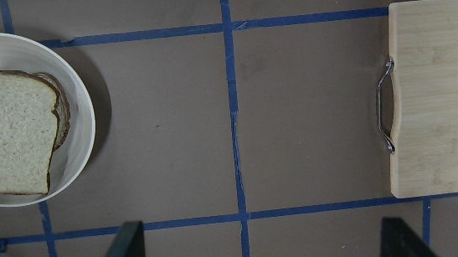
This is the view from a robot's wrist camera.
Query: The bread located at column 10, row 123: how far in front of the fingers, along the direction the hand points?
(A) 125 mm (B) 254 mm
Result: B
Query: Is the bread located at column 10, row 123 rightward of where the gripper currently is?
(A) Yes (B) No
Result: B
